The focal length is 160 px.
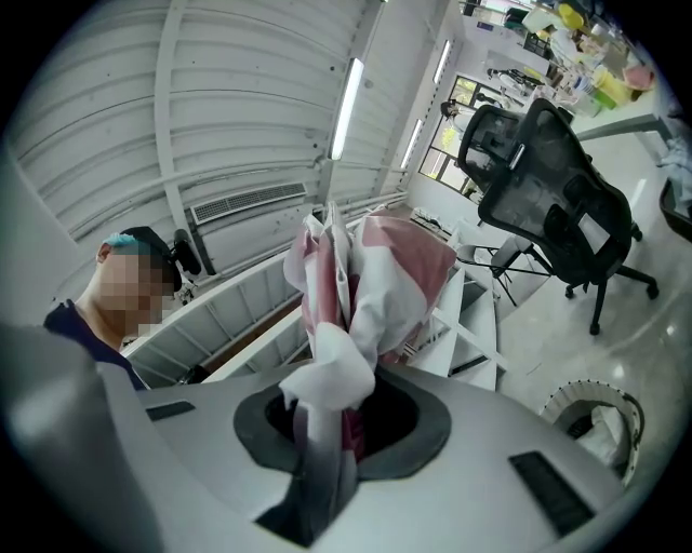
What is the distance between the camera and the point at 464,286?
5.450 ft

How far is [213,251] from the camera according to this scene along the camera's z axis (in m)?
1.22

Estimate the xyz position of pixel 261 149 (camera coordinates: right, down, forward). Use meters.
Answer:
(-0.846, -1.254, 1.260)

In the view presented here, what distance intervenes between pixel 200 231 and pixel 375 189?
345.5 cm

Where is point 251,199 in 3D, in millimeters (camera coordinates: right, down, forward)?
(-881, -715, 1299)

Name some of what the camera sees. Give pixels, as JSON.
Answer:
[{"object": "checked cloth", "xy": [369, 269]}, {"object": "round basket", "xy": [571, 395]}, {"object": "white garment", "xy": [612, 428]}]

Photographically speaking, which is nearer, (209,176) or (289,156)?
(209,176)

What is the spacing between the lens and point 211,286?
1316 millimetres

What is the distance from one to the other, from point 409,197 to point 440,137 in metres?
1.95

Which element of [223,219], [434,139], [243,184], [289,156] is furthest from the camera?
[434,139]

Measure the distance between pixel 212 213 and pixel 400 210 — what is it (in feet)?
14.19

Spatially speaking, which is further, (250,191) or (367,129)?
(367,129)

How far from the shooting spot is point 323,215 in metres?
2.15

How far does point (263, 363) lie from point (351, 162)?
277.9cm

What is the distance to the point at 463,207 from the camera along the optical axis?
3.75m

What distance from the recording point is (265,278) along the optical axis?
3.481 feet

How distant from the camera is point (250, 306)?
3.508 ft

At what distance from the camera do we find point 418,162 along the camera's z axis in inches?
157.37
